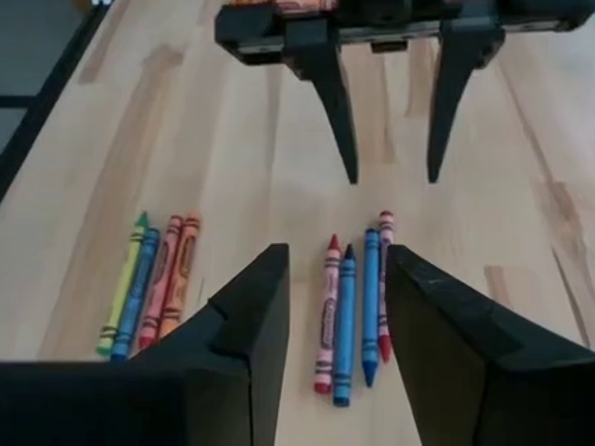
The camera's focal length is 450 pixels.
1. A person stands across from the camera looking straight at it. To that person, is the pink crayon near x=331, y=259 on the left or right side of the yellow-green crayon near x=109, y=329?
left
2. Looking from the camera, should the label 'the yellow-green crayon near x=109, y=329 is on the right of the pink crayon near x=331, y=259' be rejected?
yes
